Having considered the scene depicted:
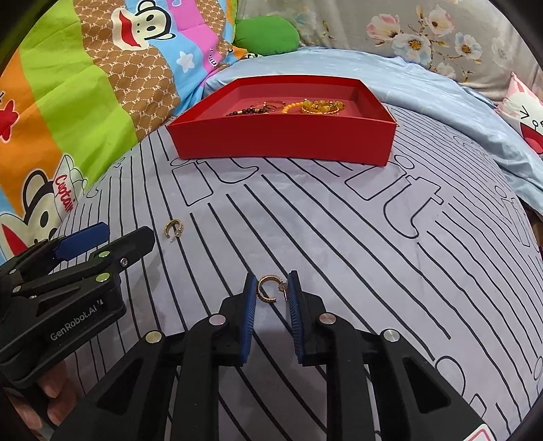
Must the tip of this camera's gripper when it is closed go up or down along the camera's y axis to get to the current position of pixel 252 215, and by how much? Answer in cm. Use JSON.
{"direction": "up", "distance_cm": 4.6}

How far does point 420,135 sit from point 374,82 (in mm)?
218

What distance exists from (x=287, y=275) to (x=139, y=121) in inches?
15.42

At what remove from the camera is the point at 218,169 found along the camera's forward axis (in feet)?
0.689

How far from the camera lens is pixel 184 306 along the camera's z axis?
12.3 centimetres

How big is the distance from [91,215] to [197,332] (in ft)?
0.807

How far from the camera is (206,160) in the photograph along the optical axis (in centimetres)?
22.5

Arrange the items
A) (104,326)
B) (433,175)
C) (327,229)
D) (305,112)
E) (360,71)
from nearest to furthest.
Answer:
1. (104,326)
2. (327,229)
3. (433,175)
4. (305,112)
5. (360,71)

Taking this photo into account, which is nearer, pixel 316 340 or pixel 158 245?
pixel 316 340

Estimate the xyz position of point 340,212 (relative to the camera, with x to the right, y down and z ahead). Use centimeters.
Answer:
(5.3, -1.2, 15.8)

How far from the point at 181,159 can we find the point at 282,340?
0.232 meters

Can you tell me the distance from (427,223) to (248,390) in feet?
0.582

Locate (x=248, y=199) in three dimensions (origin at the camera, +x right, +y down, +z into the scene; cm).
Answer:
(-2.0, -2.4, 17.6)

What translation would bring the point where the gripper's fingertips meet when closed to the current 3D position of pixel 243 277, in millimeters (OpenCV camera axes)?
(-20, -5, 4)

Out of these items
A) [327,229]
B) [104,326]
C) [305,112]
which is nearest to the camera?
[104,326]

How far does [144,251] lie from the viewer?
121 mm

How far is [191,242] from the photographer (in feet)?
0.509

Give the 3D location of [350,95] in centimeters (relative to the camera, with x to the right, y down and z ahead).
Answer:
(14.7, -25.2, 32.1)

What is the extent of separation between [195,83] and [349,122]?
450mm

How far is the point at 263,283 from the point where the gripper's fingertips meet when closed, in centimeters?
0.7

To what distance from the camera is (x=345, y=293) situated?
0.390 ft

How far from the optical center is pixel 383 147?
170 mm

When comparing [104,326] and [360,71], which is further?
[360,71]

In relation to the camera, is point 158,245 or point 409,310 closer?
point 409,310

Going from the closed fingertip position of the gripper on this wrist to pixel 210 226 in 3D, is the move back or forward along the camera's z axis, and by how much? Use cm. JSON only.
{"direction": "forward", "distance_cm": 3.4}

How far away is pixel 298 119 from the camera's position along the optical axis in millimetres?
170

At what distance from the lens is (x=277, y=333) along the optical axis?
10.9cm
